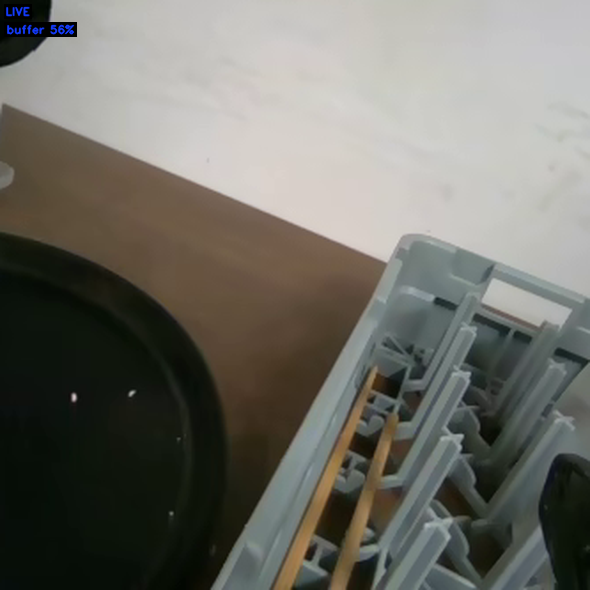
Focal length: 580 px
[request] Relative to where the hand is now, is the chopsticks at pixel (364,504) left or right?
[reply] right
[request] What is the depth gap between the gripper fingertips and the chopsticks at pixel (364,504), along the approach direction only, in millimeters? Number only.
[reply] 151
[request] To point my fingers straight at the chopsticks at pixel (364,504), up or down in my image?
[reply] down
